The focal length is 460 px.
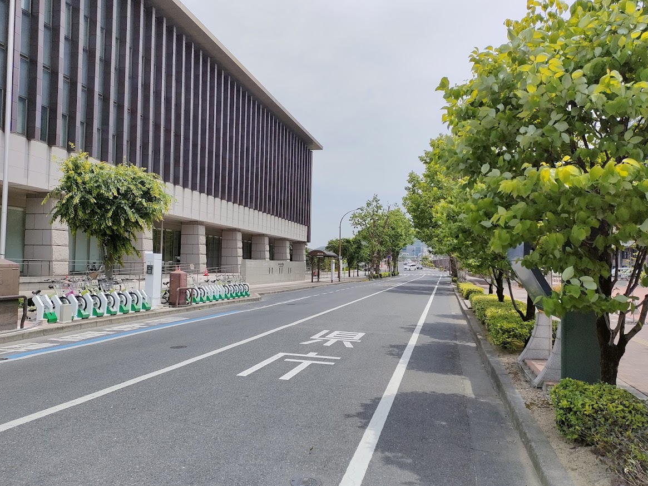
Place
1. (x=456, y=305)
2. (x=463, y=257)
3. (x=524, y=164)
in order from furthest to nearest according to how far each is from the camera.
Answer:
(x=456, y=305) → (x=463, y=257) → (x=524, y=164)

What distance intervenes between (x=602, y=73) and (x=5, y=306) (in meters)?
11.9

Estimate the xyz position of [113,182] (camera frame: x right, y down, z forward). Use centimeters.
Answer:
(-735, -211, 1593)

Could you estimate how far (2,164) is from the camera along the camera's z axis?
19.2 metres

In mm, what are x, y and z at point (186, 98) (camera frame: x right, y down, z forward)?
(-9965, -10464, 32998)

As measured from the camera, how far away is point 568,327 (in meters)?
5.18

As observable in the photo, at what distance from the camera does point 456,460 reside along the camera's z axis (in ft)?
13.7

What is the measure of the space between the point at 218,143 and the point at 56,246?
18414 millimetres

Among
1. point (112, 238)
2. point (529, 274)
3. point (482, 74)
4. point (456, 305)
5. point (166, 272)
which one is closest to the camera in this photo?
point (482, 74)

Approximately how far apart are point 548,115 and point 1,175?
21838 millimetres

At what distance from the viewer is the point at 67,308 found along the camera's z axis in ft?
38.9

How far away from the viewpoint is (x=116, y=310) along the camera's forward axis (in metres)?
13.8

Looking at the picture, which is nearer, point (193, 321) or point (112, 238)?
point (193, 321)

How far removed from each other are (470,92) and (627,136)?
5.03 feet

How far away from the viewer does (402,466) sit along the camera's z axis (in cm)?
398

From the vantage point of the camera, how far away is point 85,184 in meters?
15.7

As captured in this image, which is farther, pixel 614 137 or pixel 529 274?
pixel 529 274

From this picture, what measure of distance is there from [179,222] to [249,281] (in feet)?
23.2

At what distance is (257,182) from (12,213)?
24.1 meters

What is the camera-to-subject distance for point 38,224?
21.2 m

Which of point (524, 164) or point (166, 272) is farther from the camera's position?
point (166, 272)

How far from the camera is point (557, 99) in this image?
3813mm

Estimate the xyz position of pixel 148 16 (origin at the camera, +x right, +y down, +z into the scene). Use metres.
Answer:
(-11.12, -14.35, 29.06)
